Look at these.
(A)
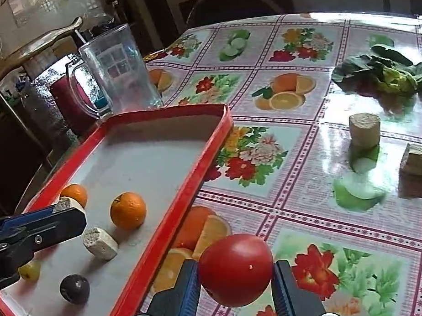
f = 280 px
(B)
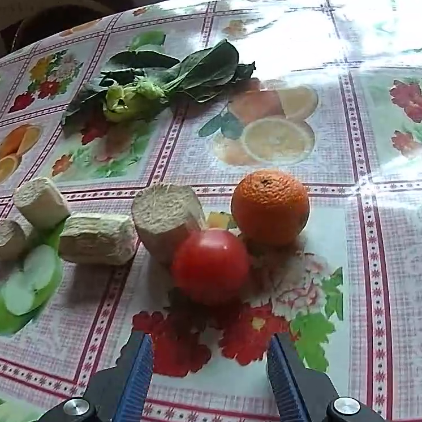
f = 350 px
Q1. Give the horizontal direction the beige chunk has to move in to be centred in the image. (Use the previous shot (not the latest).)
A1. left

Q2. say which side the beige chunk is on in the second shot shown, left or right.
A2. left

